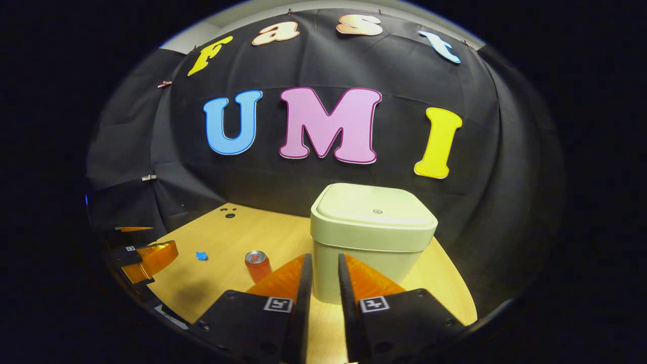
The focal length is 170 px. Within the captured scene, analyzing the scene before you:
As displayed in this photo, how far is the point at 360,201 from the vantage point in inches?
10.41

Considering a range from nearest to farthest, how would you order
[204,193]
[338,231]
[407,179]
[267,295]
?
[267,295], [338,231], [407,179], [204,193]

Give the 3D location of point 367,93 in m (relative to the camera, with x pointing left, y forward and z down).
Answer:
(-0.143, 0.434, -0.345)

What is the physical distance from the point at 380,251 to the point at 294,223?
56.3 cm

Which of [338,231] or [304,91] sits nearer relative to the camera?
[338,231]

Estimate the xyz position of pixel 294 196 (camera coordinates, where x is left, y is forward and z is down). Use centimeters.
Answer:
(12.2, 69.5, 4.7)

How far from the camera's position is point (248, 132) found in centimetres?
55.9

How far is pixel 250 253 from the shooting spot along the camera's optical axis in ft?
1.120

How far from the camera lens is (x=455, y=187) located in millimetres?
507

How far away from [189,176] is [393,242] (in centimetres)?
102.4

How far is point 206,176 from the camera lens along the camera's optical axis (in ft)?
2.339

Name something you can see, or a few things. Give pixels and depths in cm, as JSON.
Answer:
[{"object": "small square black-and-white coded marker", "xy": [277, 304], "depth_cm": 5.9}]

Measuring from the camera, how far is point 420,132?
455 mm

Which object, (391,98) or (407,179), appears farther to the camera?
(407,179)

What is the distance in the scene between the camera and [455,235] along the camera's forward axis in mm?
596

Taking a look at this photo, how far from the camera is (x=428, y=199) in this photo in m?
0.562

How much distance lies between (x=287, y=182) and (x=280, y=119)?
0.287 metres

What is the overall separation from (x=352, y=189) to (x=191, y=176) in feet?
3.003
